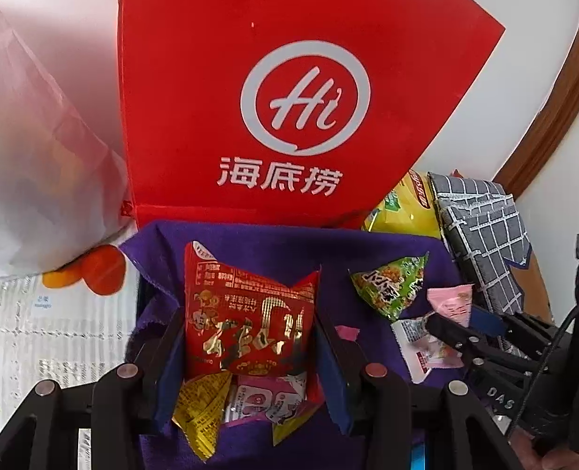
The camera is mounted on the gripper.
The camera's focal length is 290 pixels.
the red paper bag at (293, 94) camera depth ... 0.160 m
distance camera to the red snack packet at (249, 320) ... 0.092 m
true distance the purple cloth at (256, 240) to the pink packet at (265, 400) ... 0.138 m
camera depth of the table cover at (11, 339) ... 0.140 m
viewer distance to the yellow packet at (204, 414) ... 0.125 m
